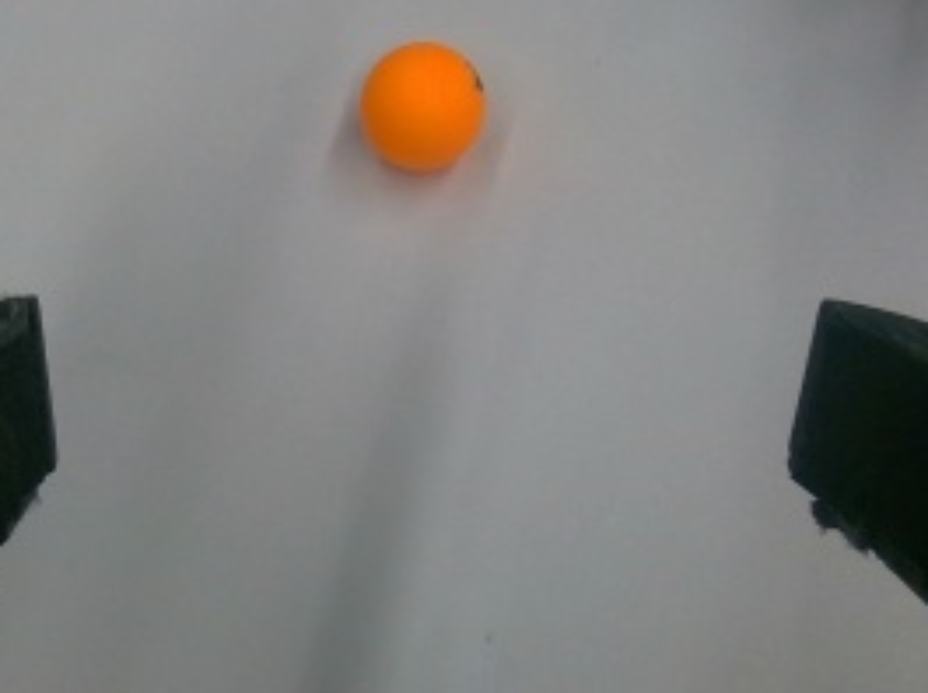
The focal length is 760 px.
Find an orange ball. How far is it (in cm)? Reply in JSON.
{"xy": [421, 103], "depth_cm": 23.3}
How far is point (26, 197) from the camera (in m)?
0.289
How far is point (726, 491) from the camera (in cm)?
21.5
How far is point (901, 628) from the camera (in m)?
0.196
